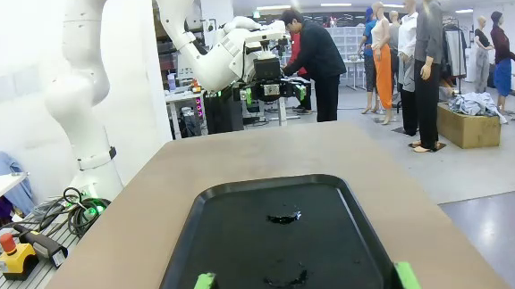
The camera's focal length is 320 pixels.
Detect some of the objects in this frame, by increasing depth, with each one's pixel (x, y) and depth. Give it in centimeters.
cardboard box: [465, 131]; 316.9 cm
pile of clothes: [469, 103]; 330.4 cm
bottle: [171, 77]; 367.0 cm
mannequin: [381, 33]; 371.3 cm
blue cloth: [502, 71]; 391.3 cm
mannequin: [482, 42]; 460.7 cm

